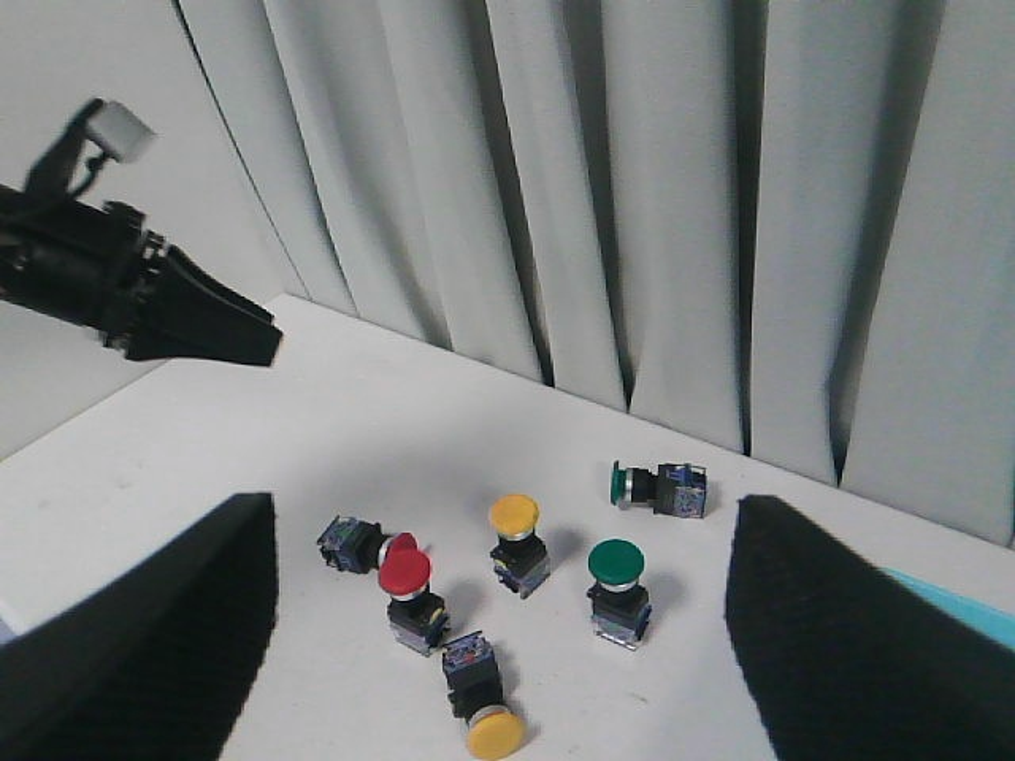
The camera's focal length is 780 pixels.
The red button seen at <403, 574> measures 1.4 inches across.
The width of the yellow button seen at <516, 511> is 1.4 inches.
